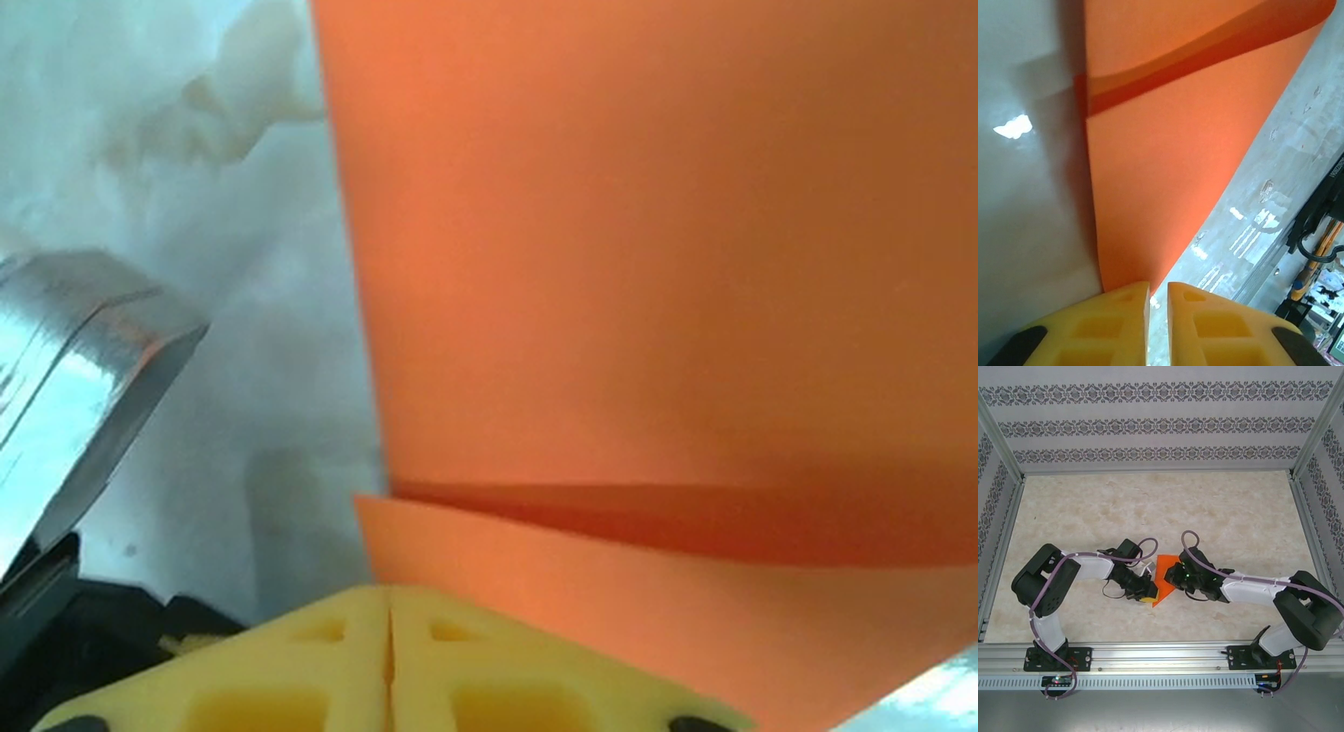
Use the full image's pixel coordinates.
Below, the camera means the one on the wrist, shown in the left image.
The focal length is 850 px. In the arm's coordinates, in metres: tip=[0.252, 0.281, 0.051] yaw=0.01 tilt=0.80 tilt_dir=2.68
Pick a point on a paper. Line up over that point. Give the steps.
Paper: at (713, 167)
Going straight down, the gripper lands at: (590, 520)
Error right in the picture ≈ 0.017 m
Error up in the picture ≈ 0.051 m
Picture right, in the arm's axes = (cos(yaw), sin(yaw)) = (cos(0.01), sin(0.01)) = (1.000, 0.010)
Picture up, in the arm's axes = (-sin(yaw), cos(yaw)) = (-0.010, 1.000)
Move = error right * picture right + error up * picture up = 0.017 * (1.000, 0.010) + 0.051 * (-0.010, 1.000) = (0.016, 0.051) m
Target = tip + move = (0.252, 0.281) + (0.016, 0.051) = (0.268, 0.332) m
Length of the move = sqrt(0.016^2 + 0.051^2) = 0.053 m
Lined up to begin with (within 0.02 m)? 0.053 >= 0.02, so no
